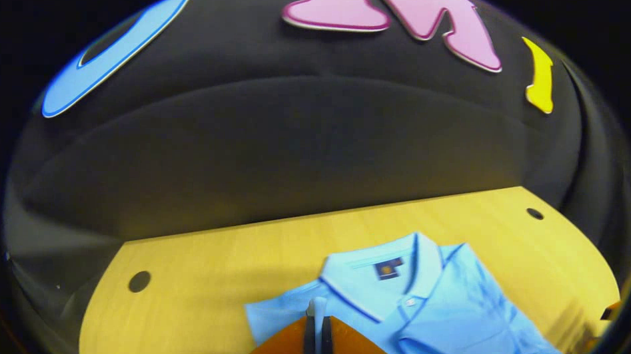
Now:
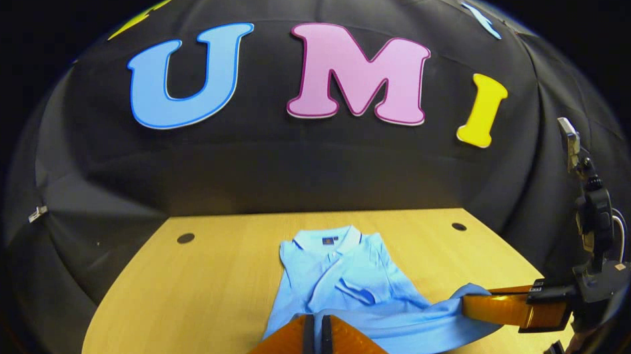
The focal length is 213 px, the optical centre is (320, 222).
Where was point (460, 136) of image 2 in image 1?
[529, 97]
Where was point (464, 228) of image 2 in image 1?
[540, 215]
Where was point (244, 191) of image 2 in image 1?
[212, 188]
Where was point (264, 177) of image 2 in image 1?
[247, 156]
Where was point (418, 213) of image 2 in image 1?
[486, 199]
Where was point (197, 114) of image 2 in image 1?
[117, 62]
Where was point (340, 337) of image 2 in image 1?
on the gripper
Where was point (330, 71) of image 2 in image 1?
out of view
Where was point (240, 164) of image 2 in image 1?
[193, 134]
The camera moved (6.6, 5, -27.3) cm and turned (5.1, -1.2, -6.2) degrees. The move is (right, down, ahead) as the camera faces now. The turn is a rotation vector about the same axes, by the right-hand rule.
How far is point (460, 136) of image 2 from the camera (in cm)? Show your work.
Match in image 1: (529, 97)
Lens distortion: too large to triangulate
Depth ≈ 47.7 cm
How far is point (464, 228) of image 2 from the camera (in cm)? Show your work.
Match in image 1: (540, 215)
Lens distortion: too large to triangulate
Depth ≈ 55.8 cm
